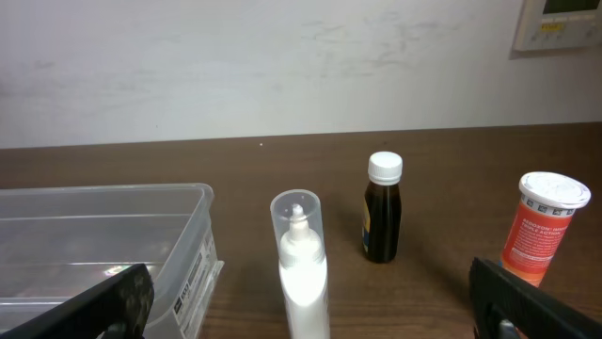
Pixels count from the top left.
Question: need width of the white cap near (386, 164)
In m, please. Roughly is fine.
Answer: 0.03 m.

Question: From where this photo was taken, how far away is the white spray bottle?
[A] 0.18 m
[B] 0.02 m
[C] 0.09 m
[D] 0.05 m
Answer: A

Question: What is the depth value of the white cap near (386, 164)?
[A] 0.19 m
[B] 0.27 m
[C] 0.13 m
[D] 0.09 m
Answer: B

